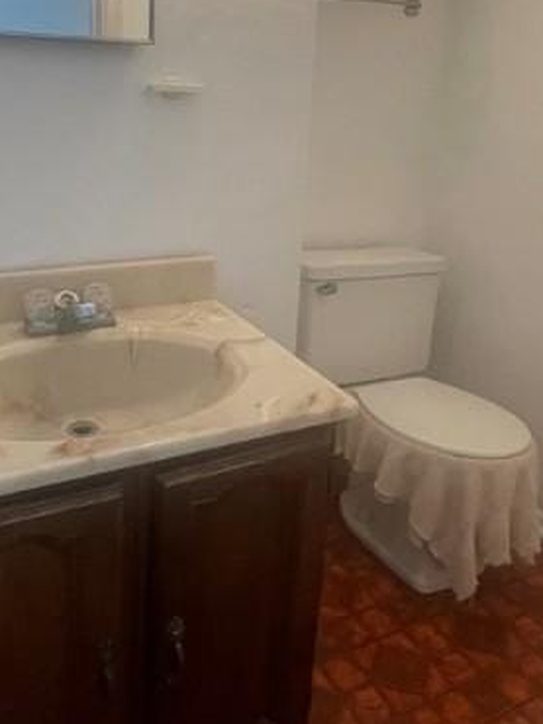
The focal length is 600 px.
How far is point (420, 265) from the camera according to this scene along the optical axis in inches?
75.5

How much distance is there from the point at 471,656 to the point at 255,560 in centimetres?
90

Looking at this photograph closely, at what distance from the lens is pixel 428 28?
1.88 m

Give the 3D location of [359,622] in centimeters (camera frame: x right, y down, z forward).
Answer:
(20, 61, 172)

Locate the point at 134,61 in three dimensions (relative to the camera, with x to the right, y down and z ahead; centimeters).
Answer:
(-27, -59, 107)

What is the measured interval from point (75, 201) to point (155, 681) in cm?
82

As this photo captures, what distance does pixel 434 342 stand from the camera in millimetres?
2250

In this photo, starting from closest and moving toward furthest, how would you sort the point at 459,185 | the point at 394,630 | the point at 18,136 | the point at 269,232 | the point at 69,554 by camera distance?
1. the point at 69,554
2. the point at 18,136
3. the point at 269,232
4. the point at 394,630
5. the point at 459,185

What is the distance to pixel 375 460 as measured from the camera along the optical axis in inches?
68.3

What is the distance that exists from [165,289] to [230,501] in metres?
0.52

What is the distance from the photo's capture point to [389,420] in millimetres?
1705

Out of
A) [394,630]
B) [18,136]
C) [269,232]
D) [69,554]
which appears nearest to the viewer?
[69,554]

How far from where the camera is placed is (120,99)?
3.56 feet

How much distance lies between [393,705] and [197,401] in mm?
846

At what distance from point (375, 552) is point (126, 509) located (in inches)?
49.0

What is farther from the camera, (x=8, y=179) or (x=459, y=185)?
(x=459, y=185)

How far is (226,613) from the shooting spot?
102cm

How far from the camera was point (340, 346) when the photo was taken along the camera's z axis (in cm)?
187

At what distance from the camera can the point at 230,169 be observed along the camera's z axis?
1269 millimetres

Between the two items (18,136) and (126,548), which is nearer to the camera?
(126,548)

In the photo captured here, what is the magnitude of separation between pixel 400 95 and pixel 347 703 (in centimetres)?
166

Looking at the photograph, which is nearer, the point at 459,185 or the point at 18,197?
the point at 18,197

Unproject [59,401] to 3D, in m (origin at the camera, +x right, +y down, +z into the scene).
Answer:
(-0.40, 0.06, 1.11)
